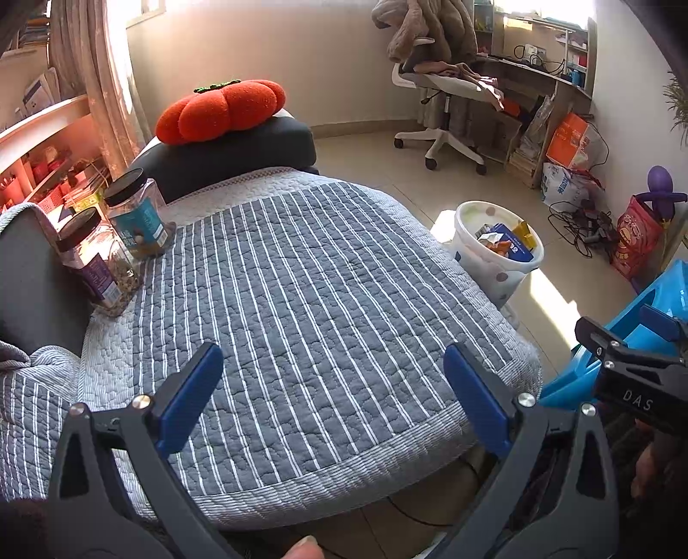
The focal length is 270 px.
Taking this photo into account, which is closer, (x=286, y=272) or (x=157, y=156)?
(x=286, y=272)

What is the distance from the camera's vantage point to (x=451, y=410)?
0.242 metres

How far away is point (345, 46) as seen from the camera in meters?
1.226

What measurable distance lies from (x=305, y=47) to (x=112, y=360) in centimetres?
174.1

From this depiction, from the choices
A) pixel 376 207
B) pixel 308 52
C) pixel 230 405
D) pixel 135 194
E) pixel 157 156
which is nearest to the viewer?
pixel 230 405

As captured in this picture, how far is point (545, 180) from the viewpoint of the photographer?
1058 mm

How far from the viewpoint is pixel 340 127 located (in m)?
1.585

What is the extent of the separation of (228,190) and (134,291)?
12.47 inches

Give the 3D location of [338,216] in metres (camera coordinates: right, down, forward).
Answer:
(0.011, -0.099, 0.483)

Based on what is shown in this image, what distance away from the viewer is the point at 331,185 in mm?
555

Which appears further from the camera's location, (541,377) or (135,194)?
(135,194)

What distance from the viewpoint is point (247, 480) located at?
0.193 metres

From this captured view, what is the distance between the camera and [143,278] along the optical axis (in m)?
0.392

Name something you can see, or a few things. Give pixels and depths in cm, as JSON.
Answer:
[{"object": "orange pumpkin-shaped cushion", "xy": [219, 110], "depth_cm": 46.9}, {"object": "grey white-striped quilt", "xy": [310, 327], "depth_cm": 32.6}]

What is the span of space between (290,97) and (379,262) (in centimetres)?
147.4

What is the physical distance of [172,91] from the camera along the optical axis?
3.472 ft

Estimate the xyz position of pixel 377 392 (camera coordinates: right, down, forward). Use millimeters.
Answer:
(49, 132, 263)

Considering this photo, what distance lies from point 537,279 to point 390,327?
74.5cm
